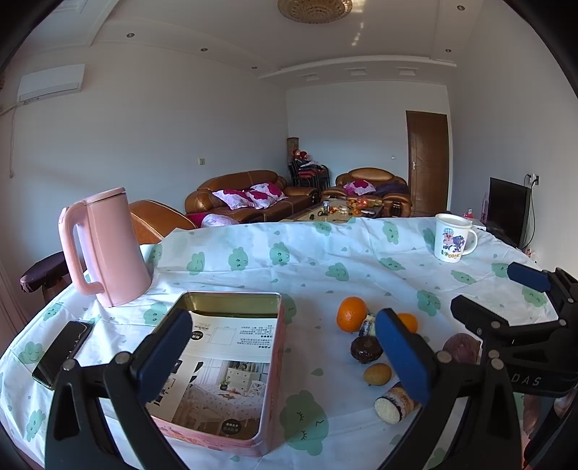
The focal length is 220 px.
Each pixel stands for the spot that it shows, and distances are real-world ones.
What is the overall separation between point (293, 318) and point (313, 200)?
3.49 m

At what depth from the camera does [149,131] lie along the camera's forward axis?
199.5cm

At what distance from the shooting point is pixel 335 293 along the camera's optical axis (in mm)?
359

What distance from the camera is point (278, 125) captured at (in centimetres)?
418.7

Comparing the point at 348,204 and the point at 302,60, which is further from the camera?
the point at 302,60

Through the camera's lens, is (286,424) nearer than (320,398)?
Yes

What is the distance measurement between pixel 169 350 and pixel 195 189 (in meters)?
3.03

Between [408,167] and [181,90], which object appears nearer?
[181,90]

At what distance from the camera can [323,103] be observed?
396.2 centimetres

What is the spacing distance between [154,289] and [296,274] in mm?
293

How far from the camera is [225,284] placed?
0.41m

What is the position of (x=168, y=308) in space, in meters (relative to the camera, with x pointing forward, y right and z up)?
(0.326, -0.191, -0.103)

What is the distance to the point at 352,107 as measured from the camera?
12.212 feet

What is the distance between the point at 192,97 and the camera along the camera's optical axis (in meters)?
2.35

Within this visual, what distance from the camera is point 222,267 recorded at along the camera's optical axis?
46.8 cm

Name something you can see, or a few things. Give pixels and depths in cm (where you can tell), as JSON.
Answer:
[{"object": "pink kettle", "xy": [105, 246], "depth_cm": 30.8}, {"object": "black phone", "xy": [63, 352]}, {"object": "pink open tin box", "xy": [231, 365], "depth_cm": 22.8}]

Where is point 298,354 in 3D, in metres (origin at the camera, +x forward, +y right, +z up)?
(0.243, 0.019, -0.128)

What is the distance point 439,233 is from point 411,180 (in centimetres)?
417.3
